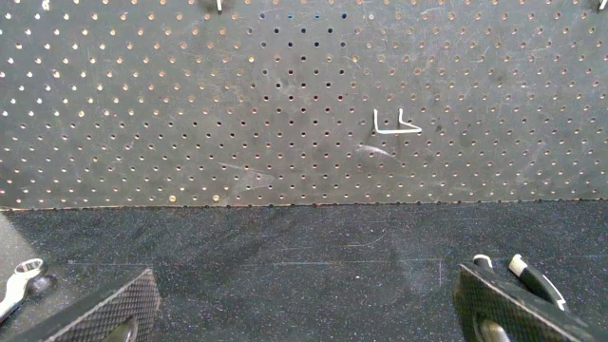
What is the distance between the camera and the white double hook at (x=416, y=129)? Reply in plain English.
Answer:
Estimated at 337 mm.
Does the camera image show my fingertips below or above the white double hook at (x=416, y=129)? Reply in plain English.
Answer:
The fingertips appear below the white double hook at (x=416, y=129) in the camera image.
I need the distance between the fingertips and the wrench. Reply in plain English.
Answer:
I'd put it at 308 mm.
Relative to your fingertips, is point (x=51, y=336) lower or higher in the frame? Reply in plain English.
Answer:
In the frame, point (x=51, y=336) appears lower than the fingertips.
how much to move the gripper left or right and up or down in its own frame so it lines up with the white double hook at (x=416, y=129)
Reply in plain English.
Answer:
Aligning the claw with the white double hook at (x=416, y=129) in the gripper's frame takes 114 mm to the right and 35 mm down.
